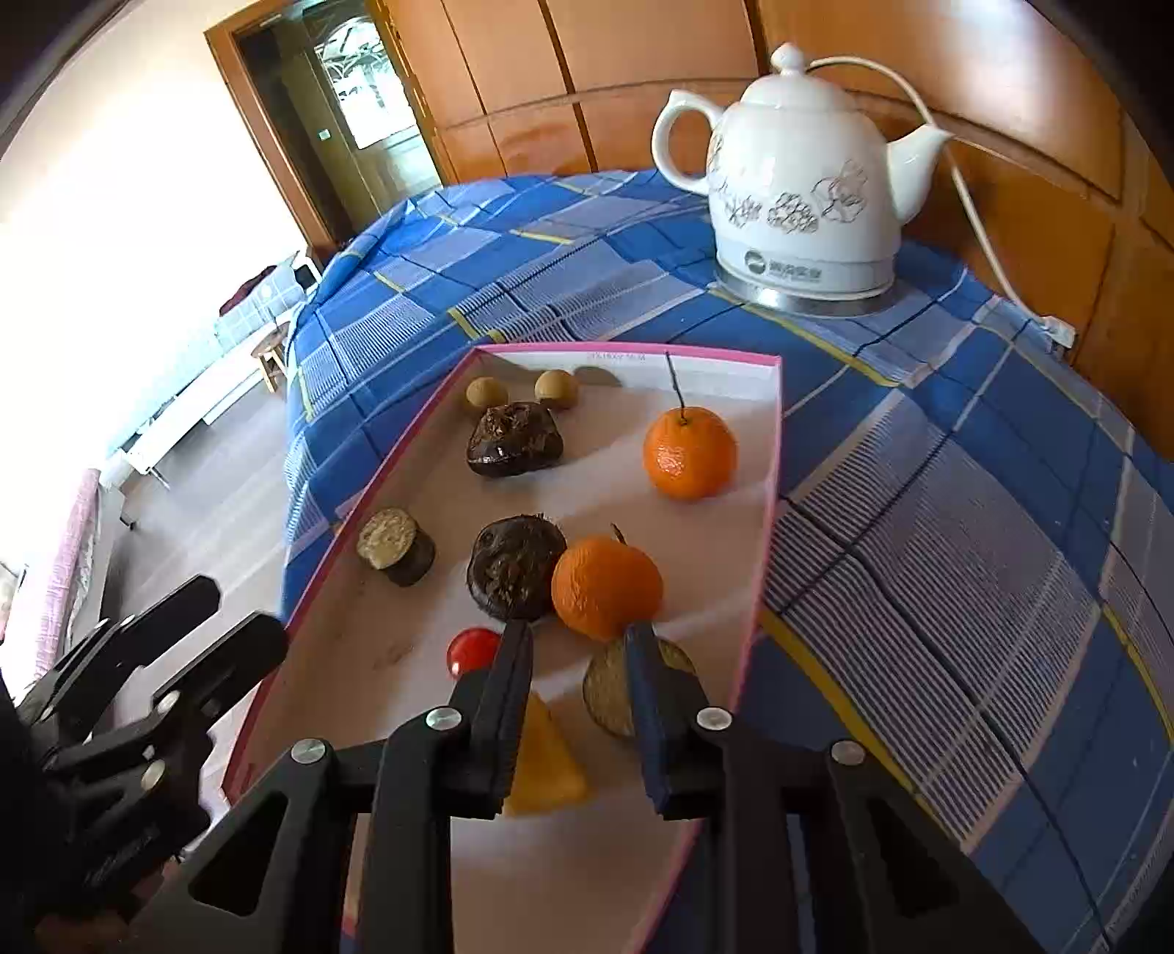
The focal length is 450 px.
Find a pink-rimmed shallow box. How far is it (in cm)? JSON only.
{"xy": [580, 879], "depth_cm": 11.9}
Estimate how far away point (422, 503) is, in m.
0.240
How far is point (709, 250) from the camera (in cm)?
34.1
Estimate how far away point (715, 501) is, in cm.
19.5
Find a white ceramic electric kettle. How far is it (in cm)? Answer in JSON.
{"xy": [813, 200], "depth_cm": 19.9}
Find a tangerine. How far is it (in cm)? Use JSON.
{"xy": [605, 584], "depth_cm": 14.6}
